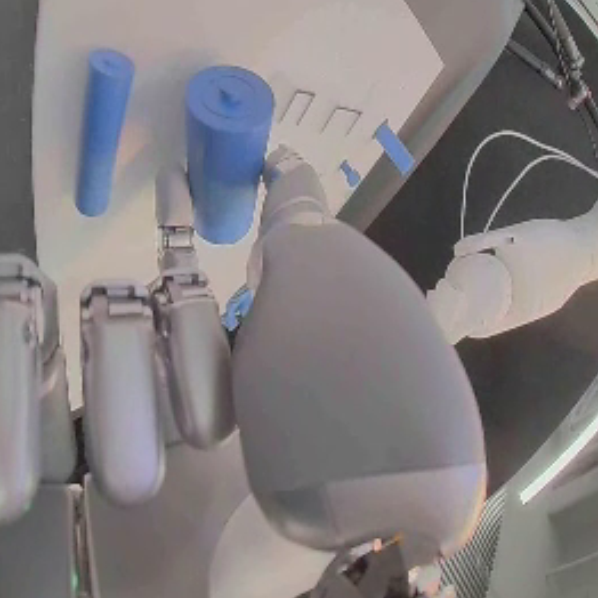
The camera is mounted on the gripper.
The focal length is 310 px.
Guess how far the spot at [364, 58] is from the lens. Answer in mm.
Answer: ~177 mm.
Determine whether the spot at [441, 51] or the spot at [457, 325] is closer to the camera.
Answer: The spot at [441, 51].
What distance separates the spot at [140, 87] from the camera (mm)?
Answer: ~87 mm.
